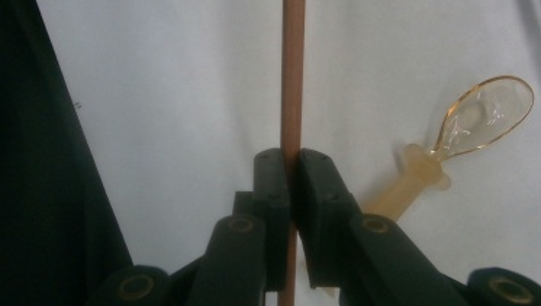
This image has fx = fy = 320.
**Is the point at (x=141, y=260) more in the foreground than the point at (x=41, y=237)? True or false?**
true

**If you measured straight from the point at (x=41, y=237) to the point at (x=150, y=118) with a ruler, what would you get, in inches? Roughly is fine.**
My estimate is 4 in.

**How far do you reckon the point at (x=399, y=23) is from the point at (x=376, y=80), in inches? Roughly is fine.**
Somewhere around 1 in.

**Please tell me the depth of the point at (x=399, y=23) as seen from the camera. In inches, please. Roughly is fine.**
About 6 in.

**How far away from the viewer does the point at (x=150, y=118) sit, in inches? Roughly is fine.**
Looks like 6 in.

